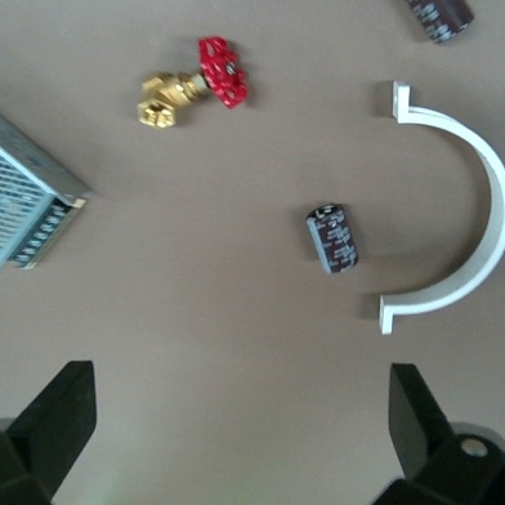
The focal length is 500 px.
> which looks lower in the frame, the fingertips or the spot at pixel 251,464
the spot at pixel 251,464
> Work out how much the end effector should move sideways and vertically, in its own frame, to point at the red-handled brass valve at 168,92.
6.4 cm to the left, 12.2 cm up
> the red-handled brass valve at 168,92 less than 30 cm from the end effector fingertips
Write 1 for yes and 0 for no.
1
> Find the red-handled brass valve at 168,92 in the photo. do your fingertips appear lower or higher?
lower
